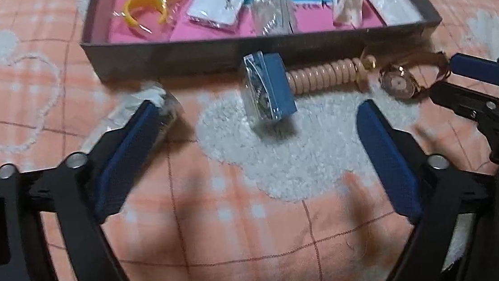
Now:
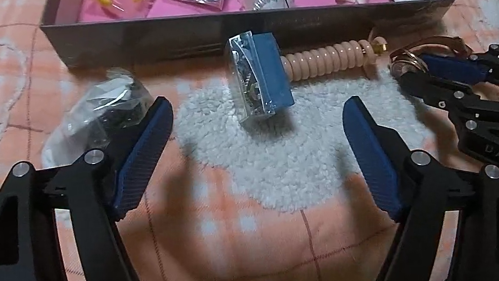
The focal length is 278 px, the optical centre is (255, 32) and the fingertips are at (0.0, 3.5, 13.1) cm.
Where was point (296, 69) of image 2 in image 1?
[298, 83]
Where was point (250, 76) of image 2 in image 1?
[261, 88]
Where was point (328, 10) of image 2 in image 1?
[326, 34]
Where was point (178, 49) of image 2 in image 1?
[199, 66]
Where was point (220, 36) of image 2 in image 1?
[234, 56]
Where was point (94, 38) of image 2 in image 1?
[125, 55]
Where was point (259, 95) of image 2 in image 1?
[269, 104]
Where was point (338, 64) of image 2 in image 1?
[334, 79]
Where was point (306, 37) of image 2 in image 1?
[307, 57]
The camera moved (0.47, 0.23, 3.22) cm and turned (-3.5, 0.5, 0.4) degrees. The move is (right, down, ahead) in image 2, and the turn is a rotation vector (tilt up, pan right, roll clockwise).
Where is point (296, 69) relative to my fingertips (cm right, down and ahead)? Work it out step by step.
Same point in image 1: (298, 83)
Lens distortion: small
With the camera's turn undone = (298, 83) rotated by (3.5, -0.5, -0.4) degrees = (295, 65)
Parallax in y = 65 - 69 = -4 px, too small to triangulate
Estimated depth ≈ 16.5 cm
Right of the camera = (x - centre x) * depth / focal length = (296 - 255) * 16.5 / 278 = 2.4 cm
Down from the camera = (y - centre y) * depth / focal length = (69 - 32) * 16.5 / 278 = 2.2 cm
From the fingertips = (right, down, depth) - fingertips = (2.4, 2.2, 16.5) - (0.0, 3.5, 13.1) = (2.4, -1.3, 3.4) cm
Between the fingers? no
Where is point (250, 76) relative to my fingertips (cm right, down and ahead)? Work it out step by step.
Same point in image 1: (261, 88)
Lens distortion: small
With the camera's turn undone = (261, 88) rotated by (3.5, -0.5, -0.4) degrees = (259, 70)
Parallax in x = 259 - 250 = 9 px, too small to triangulate
Estimated depth ≈ 13.6 cm
Right of the camera = (x - centre x) * depth / focal length = (250 - 255) * 13.6 / 278 = -0.2 cm
Down from the camera = (y - centre y) * depth / focal length = (76 - 32) * 13.6 / 278 = 2.2 cm
From the fingertips = (right, down, depth) - fingertips = (-0.2, 2.2, 13.6) - (0.0, 3.5, 13.1) = (-0.2, -1.3, 0.5) cm
Between the fingers? maybe
